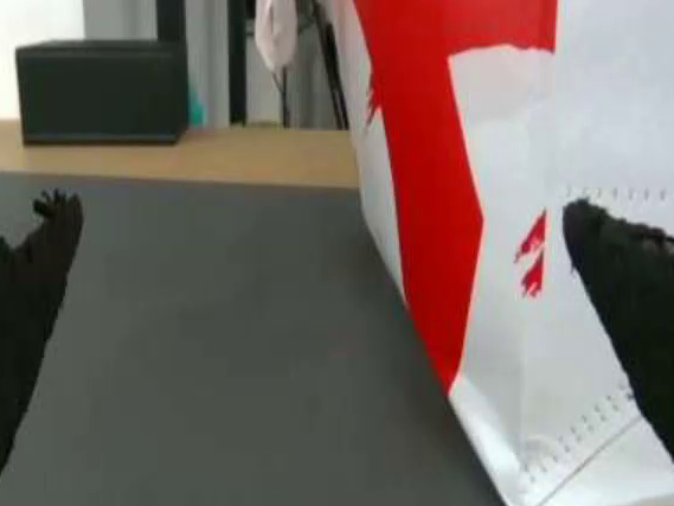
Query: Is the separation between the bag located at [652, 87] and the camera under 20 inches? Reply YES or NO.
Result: YES
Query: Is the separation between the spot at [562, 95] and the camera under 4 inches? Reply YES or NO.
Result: NO
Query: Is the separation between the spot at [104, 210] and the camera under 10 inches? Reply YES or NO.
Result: NO
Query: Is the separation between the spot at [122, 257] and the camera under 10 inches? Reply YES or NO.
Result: NO
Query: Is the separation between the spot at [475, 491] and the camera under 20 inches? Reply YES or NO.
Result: YES
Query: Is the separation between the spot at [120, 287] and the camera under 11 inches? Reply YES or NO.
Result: NO
